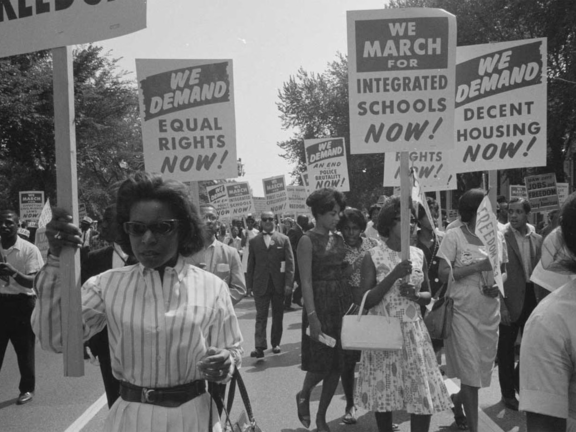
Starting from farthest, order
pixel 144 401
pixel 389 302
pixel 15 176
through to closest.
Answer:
pixel 15 176
pixel 389 302
pixel 144 401

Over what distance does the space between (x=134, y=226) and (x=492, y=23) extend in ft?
86.4

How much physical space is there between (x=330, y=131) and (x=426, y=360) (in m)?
38.8

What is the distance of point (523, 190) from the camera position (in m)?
16.0

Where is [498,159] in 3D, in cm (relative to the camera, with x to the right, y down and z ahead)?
(222, -59, 715)

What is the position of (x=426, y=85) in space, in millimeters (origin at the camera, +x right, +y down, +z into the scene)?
(1108, -1041, 5429)

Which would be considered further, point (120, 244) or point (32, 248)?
point (32, 248)

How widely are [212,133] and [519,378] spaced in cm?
512

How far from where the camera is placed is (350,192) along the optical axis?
49.6 meters

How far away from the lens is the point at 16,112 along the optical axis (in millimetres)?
21276

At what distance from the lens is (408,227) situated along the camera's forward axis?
488 centimetres

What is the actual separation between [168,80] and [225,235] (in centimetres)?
2217

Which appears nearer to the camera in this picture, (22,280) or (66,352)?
(66,352)

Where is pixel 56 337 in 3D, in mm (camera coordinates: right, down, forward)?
(-918, 481, 2679)

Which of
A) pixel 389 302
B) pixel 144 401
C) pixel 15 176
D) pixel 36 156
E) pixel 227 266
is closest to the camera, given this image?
pixel 144 401

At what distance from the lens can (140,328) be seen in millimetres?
2614

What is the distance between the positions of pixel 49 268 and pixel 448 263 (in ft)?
12.1

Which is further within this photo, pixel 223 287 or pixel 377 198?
pixel 377 198

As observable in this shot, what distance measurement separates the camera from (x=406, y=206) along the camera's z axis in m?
4.94

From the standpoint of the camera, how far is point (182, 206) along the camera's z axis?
114 inches

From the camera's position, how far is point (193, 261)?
5840 mm

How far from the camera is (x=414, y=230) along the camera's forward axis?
7.20 m

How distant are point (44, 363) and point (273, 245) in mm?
3575
